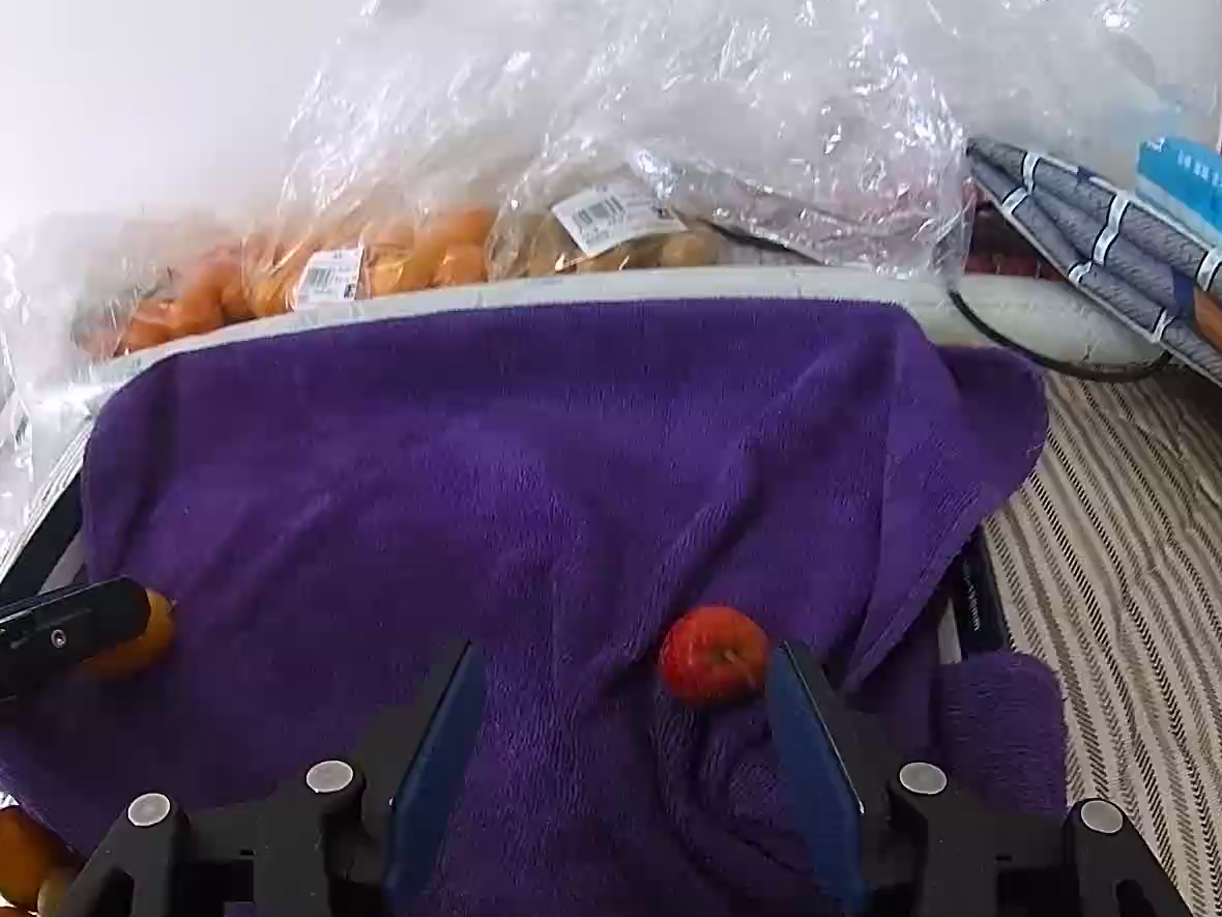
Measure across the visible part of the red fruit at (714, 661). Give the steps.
Physical span ≈ 2.1 cm
Opposite edges: (714, 606), (714, 703)
Apparent span = 703 − 606 = 97 px
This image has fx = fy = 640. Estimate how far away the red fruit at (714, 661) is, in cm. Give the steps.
Distance = focal length × physical span / apparent span = 640 × 2.1 / 97 = 13.9 cm
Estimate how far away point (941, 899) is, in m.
0.053
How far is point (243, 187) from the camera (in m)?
0.352
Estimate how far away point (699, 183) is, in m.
0.234
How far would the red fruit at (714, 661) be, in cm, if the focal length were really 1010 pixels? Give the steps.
Distance = focal length × physical span / apparent span = 1010 × 2.1 / 97 = 21.9 cm
